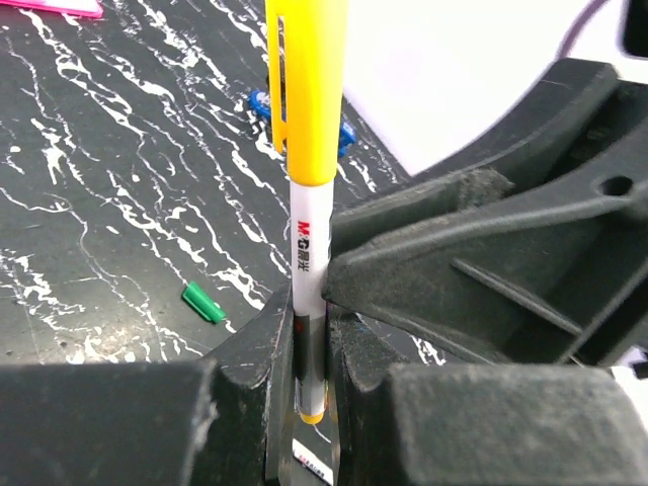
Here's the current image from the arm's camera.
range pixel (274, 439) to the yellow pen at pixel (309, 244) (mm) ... 43
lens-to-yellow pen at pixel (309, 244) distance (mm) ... 96
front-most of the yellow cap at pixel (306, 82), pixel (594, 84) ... yellow cap at pixel (306, 82)
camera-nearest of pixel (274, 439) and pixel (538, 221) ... pixel (274, 439)
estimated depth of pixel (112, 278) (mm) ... 311
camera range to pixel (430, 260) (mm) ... 103
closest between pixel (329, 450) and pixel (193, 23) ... pixel (329, 450)
